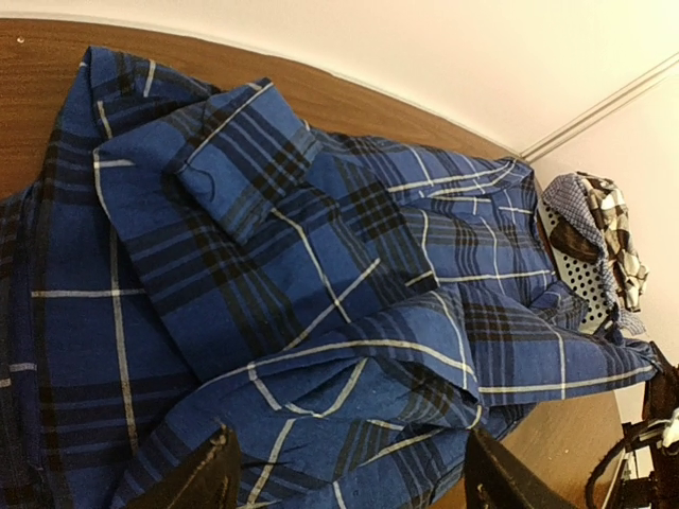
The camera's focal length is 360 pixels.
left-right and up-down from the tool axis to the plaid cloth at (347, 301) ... left: 3mm, down: 24mm
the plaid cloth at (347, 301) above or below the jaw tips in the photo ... above
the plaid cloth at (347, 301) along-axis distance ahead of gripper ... 128mm
